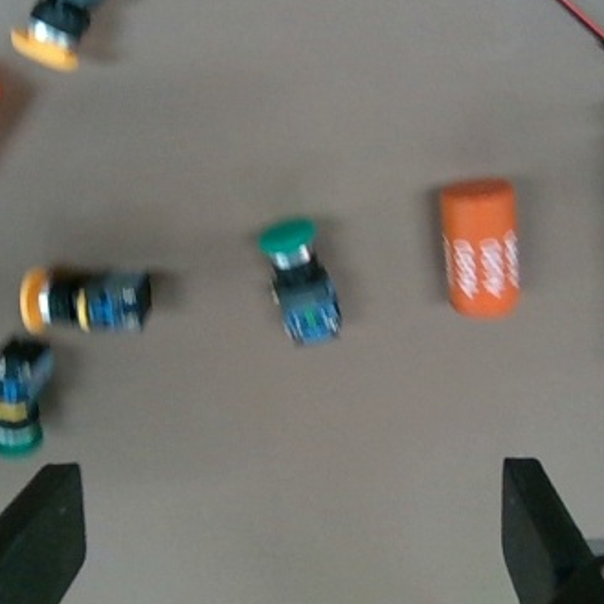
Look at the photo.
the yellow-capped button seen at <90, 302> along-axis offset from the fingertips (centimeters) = 29
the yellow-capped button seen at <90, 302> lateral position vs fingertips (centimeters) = left 15
